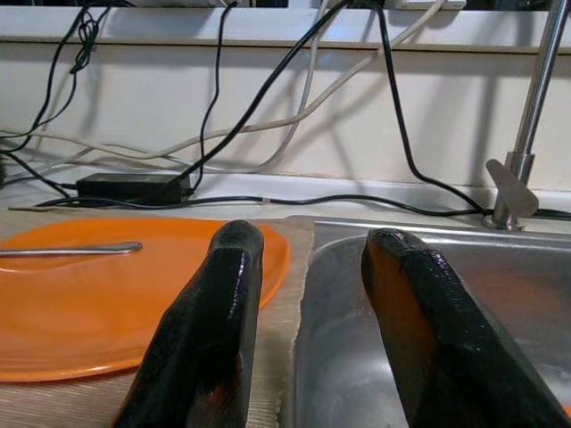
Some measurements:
How far does the spot at (6,37) lie from the point of view of this shot? (Unit: inches) A rough figure will do. Format: JSON -> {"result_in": 19}
Compute the depth of the spot at (162,170) in camera coordinates. (Unit: inches) A rough figure will do. Format: JSON -> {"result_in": 20}
How far away from the viewer does the spot at (416,219) sit? (Unit: inches) A rough figure will do. Format: JSON -> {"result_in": 18}
distance camera the spot at (25,225)
(Unit: inches) A rough figure will do. Format: JSON -> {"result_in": 14}
The spot at (376,78) further away than the spot at (87,233)? Format: JSON -> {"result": true}
